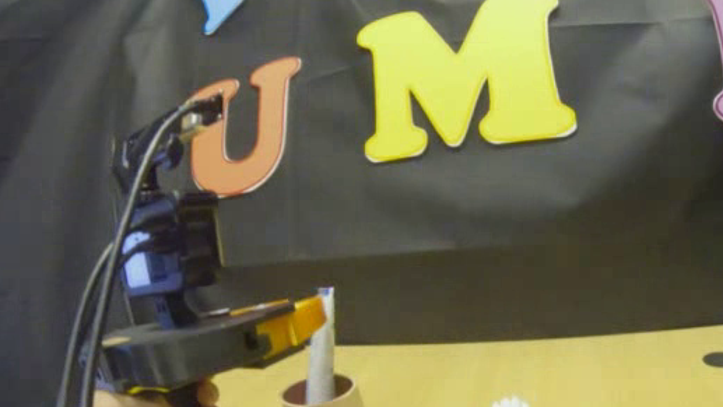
estimated 3D distance, pixel (x=323, y=69) to pixel (x=614, y=332): 79.9cm
viewer distance to pixel (x=323, y=69): 90.0cm
further back: pixel (x=414, y=367) or pixel (x=695, y=386): Pixel (x=414, y=367)
camera depth of pixel (x=670, y=97): 54.8cm
greater camera distance (pixel (x=269, y=119), pixel (x=614, y=332)): Pixel (x=269, y=119)
camera-to-pixel (x=677, y=283) distance: 56.4cm
pixel (x=695, y=386) distance from pixel (x=414, y=367): 42.4cm
